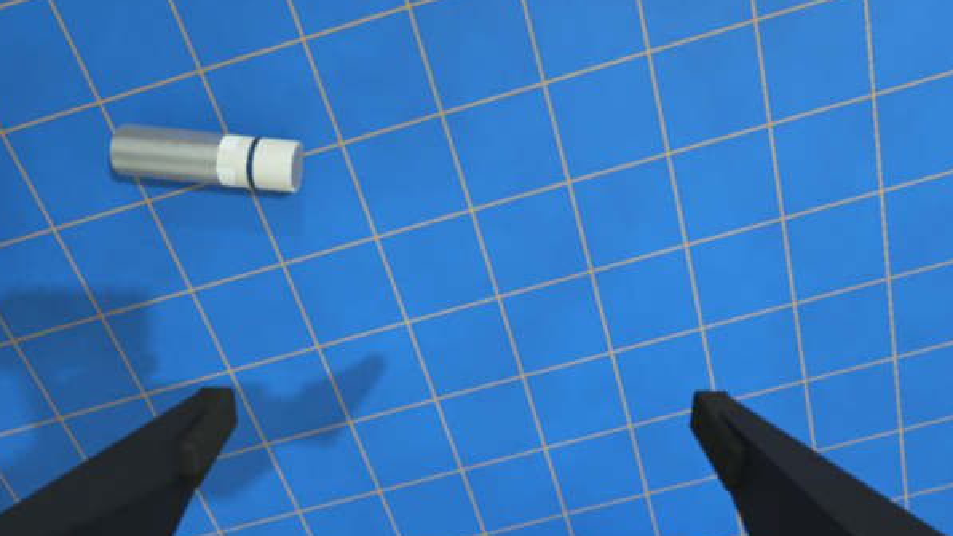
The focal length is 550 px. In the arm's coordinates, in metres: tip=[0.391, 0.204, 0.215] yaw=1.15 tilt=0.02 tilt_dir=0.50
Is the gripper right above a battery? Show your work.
Battery: at (206, 157)
Spot straight below the gripper: (461, 207)
Offset right in the image ~ -0.100 m
Offset up in the image ~ 0.026 m
Image right, in the arm's axes = (cos(yaw), sin(yaw)) = (cos(1.15), sin(1.15)) = (0.408, 0.913)
Image up, in the arm's axes = (-sin(yaw), cos(yaw)) = (-0.913, 0.408)
Move = offset right * image right + offset up * image up = -0.100 * (0.408, 0.913) + 0.026 * (-0.913, 0.408) = (-0.065, -0.081) m
Target = tip + move = (0.391, 0.204) + (-0.065, -0.081) = (0.326, 0.123) m
Distance to move = sqrt((-0.065)**2 + (-0.081)**2) = 0.104 m
Lined up (within 0.02 m)? 0.104 >= 0.02, so no
